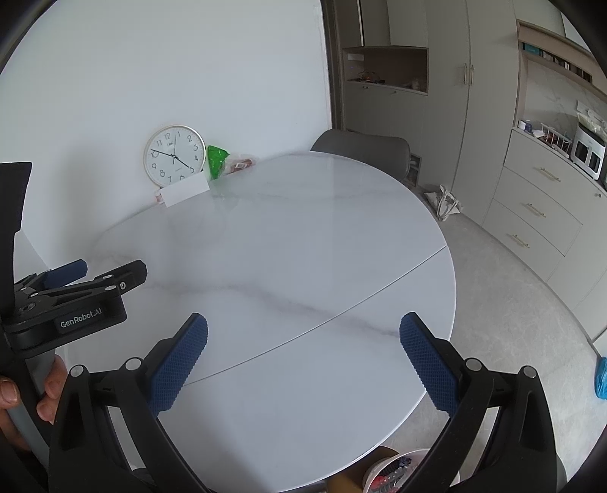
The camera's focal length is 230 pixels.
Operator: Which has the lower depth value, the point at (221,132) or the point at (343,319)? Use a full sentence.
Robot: Comparing the point at (221,132) with the point at (343,319), the nearer to the camera is the point at (343,319).
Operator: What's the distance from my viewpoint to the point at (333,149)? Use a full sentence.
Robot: The range from the camera to the point at (333,149) is 39.7 inches.
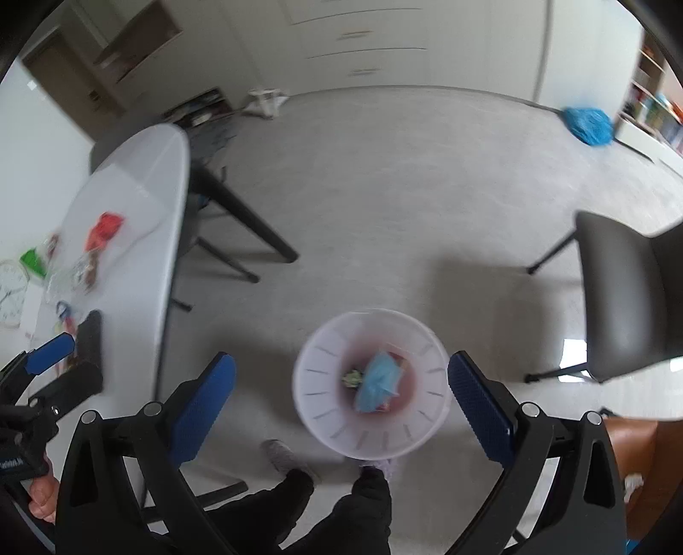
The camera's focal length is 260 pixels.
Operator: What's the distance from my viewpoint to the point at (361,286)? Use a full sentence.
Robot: The range from the camera to the point at (361,286) is 39.6 inches.
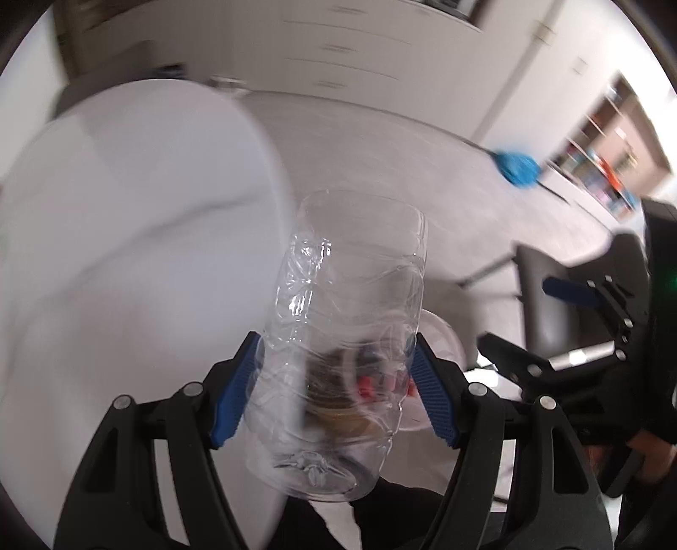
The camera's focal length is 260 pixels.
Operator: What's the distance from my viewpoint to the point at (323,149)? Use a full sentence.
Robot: The range from the camera to the point at (323,149) is 54.9 inches.
